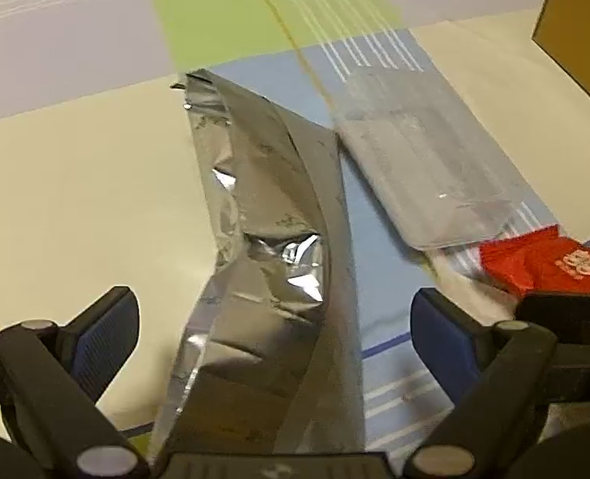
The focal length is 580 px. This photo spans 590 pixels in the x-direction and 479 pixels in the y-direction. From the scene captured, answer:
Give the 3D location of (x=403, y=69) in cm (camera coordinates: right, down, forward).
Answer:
(6.2, -9.4, 31.1)

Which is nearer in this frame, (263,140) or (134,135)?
(263,140)

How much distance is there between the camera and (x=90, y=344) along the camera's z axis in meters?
0.11

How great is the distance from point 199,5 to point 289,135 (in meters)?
0.17

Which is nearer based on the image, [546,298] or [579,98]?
[546,298]

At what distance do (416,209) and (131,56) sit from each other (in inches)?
6.83

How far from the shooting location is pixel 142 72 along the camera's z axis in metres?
0.29

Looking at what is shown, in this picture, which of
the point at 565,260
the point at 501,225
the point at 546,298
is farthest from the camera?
the point at 501,225

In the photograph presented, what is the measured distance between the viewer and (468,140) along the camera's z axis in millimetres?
282

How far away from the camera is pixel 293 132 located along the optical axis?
215mm

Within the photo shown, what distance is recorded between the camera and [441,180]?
26.6cm

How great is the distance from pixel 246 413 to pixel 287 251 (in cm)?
4.8

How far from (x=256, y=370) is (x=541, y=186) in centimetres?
18.9

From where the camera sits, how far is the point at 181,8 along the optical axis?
32.6cm

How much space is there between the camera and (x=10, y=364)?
0.08m

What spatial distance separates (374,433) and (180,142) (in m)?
0.16

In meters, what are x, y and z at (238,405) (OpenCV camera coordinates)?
(-0.014, 0.043, 0.143)

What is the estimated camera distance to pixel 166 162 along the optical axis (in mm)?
256

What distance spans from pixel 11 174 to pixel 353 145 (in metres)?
0.16

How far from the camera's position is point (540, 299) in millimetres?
179

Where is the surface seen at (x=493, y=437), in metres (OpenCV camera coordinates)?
(0.025, 0.026, 0.067)

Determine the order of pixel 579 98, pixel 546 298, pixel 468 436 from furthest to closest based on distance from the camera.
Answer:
pixel 579 98
pixel 546 298
pixel 468 436

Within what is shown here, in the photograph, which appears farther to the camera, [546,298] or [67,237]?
[67,237]
